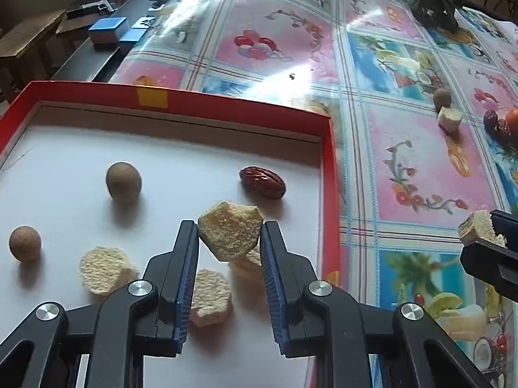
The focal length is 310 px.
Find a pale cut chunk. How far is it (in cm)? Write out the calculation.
Pixel: (227, 227)
Opposite edges: (207, 246), (258, 209)
Size in pixels = √((258 - 207)² + (246 - 209)²) = 63 px
True size ≈ 2.5 cm
Distance from the camera = focal length × true size / size in pixels = 310 × 2.5 / 63 = 12.3 cm
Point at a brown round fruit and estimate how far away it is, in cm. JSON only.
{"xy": [124, 182], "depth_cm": 18.2}
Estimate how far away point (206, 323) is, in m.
0.142
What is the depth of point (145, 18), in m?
0.343
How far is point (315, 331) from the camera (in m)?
0.067
